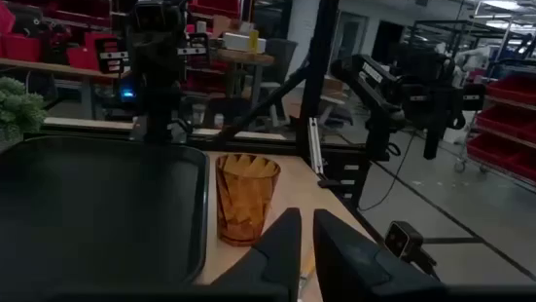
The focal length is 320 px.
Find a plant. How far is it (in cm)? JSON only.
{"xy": [6, 113], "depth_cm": 52.5}
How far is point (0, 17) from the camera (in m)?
1.741
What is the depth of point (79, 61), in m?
1.788
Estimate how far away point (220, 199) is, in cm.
43.3
